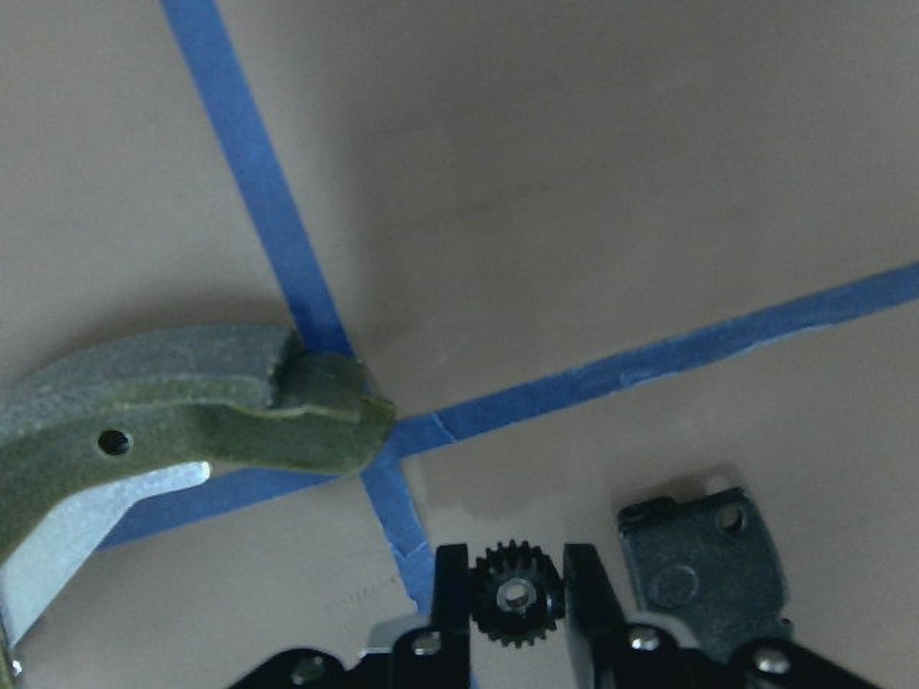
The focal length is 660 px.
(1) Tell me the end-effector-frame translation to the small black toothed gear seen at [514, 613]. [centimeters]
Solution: left 0.1 / down 0.2 / back 0.9
